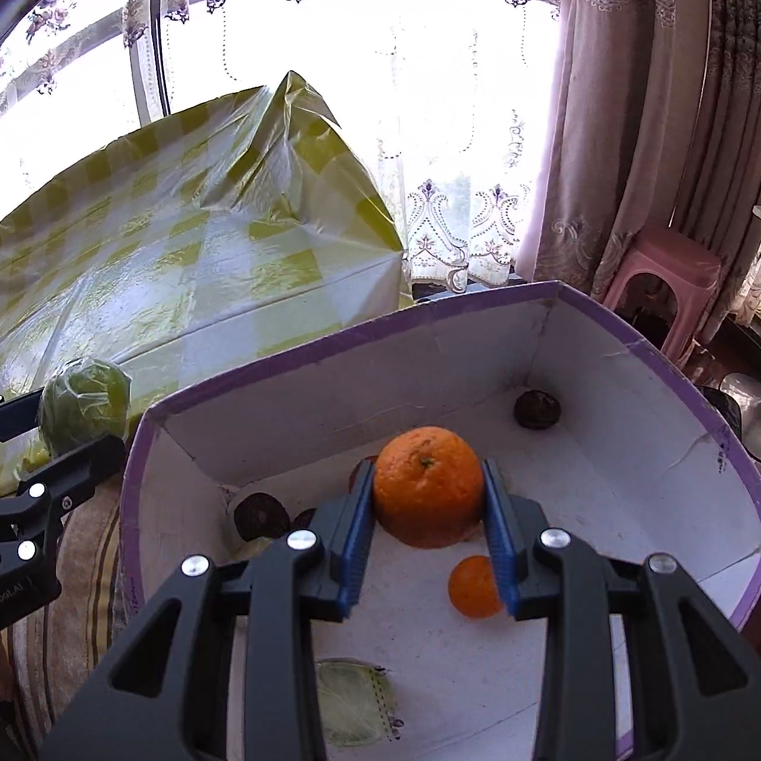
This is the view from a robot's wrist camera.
Q: Which is nearest the camera out of the pink stool and the yellow-checked plastic cover?
A: the yellow-checked plastic cover
Q: Is the orange seen at column 430, row 479 more than 20 mm in width? (Y/N)
A: Y
